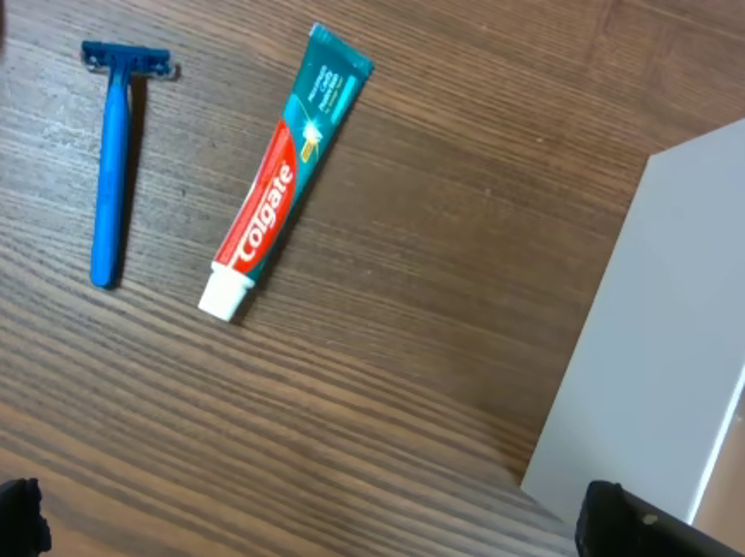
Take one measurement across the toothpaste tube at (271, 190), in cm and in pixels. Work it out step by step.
Actual span ≈ 14.2 cm
Opposite edges: (210, 313), (345, 44)
Apparent span = √((345 - 210)² + (313 - 44)²) = 301 px
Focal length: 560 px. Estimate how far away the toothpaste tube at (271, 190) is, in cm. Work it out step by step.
Distance from the camera = focal length × actual span / apparent span = 560 × 14.2 / 301 = 26.4 cm
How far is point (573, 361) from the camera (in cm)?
27.8
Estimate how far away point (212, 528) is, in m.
0.271
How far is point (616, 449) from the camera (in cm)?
21.9
